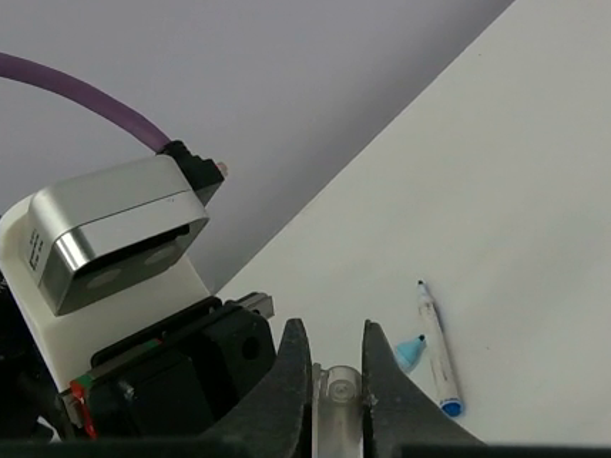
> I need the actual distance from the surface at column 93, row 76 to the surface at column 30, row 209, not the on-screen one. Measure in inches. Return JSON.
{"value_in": 20.4}
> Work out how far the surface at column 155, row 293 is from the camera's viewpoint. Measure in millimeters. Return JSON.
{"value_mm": 184}
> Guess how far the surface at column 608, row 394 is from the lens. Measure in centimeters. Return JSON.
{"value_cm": 35.5}
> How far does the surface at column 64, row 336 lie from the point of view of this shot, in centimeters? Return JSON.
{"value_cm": 16.6}
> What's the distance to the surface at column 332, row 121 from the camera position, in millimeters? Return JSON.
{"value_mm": 750}
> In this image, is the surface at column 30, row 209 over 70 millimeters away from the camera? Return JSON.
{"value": true}
